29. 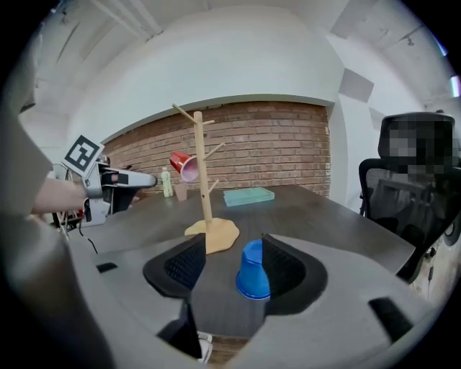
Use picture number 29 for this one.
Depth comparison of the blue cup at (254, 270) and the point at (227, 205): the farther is the point at (227, 205).
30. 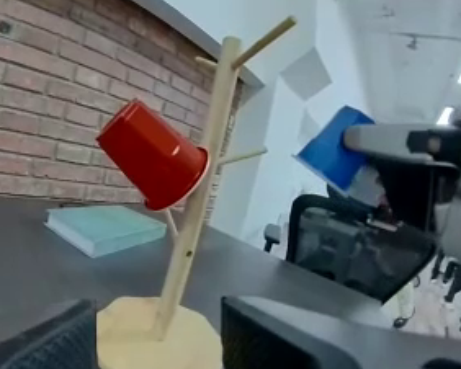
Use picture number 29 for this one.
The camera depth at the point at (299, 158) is 77 centimeters.
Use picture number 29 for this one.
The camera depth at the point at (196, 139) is 26 centimeters.
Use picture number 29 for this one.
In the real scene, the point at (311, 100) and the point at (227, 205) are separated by 97 centimeters, point to point.
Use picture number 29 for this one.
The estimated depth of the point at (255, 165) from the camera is 82 centimeters.
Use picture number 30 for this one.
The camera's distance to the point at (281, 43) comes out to 115 centimeters.
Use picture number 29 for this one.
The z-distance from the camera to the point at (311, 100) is 60 centimeters.
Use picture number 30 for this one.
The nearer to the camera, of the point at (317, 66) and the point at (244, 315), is the point at (244, 315).
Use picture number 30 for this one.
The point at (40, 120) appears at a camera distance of 52 centimeters.
